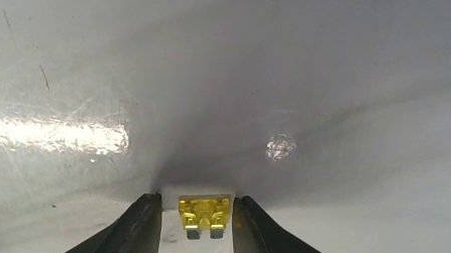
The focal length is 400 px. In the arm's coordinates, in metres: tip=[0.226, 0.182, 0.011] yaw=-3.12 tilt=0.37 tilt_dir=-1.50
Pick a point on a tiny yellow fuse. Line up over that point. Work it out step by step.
Tiny yellow fuse: at (202, 213)
Where the gripper would land: (188, 203)
Offset right in the image ≈ 0.005 m
Offset up in the image ≈ -0.004 m
Image right, in the arm's axes = (cos(yaw), sin(yaw)) = (cos(-3.12), sin(-3.12)) = (-1.000, -0.022)
Image up, in the arm's axes = (-sin(yaw), cos(yaw)) = (0.022, -1.000)
Move = offset right × image right + offset up × image up = 0.005 × (-1.000, -0.022) + (-0.004) × (0.022, -1.000) = (-0.005, 0.004) m
Goal = tip + move = (0.226, 0.182) + (-0.005, 0.004) = (0.221, 0.186) m
Length of the move = √((-0.005)² + 0.004²) = 0.006 m
Lined up already (within 0.02 m)? 0.006 < 0.02, so yes
